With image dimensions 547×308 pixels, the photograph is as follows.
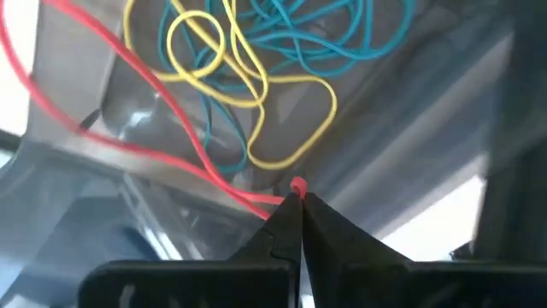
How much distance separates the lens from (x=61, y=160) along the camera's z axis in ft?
0.622

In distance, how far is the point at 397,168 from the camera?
0.595 ft

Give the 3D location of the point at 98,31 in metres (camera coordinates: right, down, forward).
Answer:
(-0.086, -0.061, 0.134)

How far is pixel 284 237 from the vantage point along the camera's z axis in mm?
68

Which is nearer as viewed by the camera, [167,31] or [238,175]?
[167,31]

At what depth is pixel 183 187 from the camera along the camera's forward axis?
20.5 centimetres

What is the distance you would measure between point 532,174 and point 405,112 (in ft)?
0.265

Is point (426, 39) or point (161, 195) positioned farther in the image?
point (161, 195)

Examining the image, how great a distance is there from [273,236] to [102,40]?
135mm

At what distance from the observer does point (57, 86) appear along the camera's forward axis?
0.152m

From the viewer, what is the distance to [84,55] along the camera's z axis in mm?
142

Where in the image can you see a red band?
(176, 113)

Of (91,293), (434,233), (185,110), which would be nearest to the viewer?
(91,293)

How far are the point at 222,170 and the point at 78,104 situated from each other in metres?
0.094

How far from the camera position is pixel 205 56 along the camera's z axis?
143 mm

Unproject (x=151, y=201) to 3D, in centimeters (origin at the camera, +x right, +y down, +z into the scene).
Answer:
(-9.1, 3.4, 20.4)

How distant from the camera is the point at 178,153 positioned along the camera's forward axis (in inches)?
7.29
